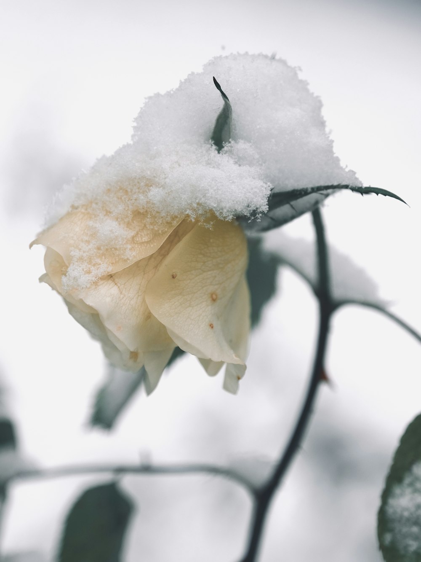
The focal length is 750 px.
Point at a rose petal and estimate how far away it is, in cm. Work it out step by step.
Pixel: (101, 251)
Endpoints: (31, 243), (169, 234)
Apparent span = sqrt((169 - 31)**2 + (243 - 234)**2) = 138 px
Physical span ~ 3.8 cm
Distance from the camera = focal length * physical span / apparent span = 750 * 3.8 / 138 = 20.7 cm
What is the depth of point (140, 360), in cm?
21.6
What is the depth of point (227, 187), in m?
0.204
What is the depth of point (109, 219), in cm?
20.9
